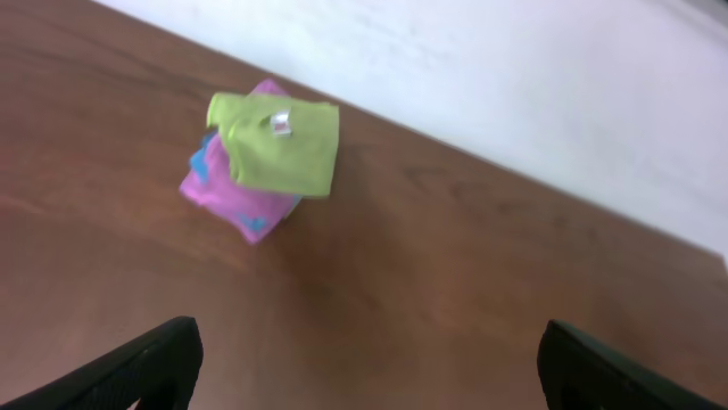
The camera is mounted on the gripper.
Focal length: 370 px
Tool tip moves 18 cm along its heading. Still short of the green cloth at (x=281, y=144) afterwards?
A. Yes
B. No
A
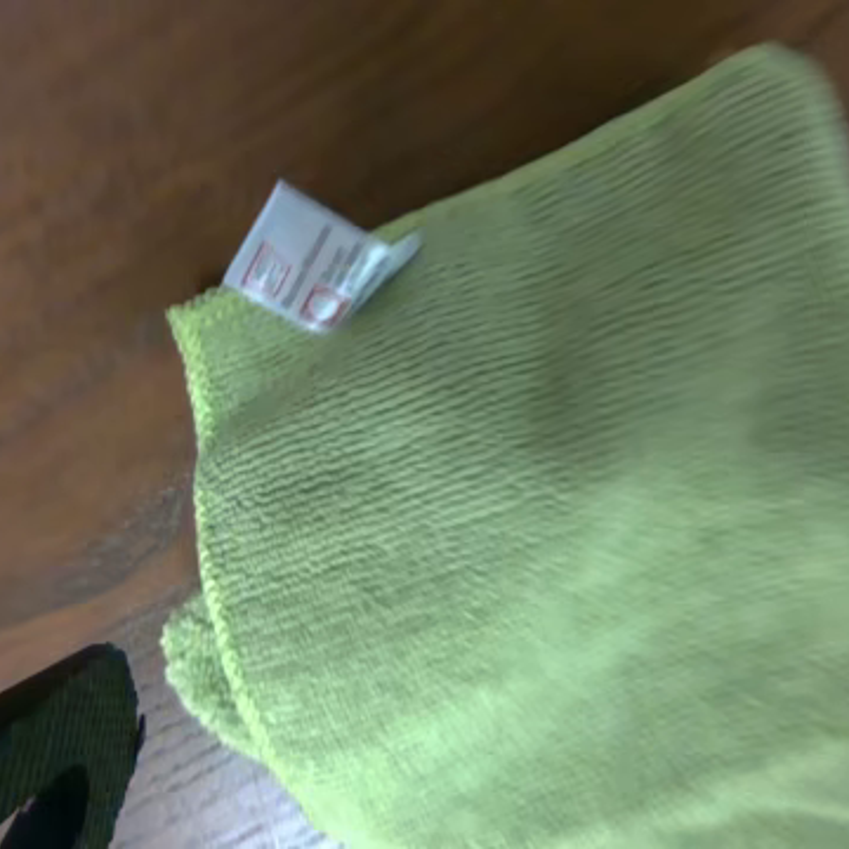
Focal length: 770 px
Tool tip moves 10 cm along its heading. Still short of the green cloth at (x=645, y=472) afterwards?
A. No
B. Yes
A
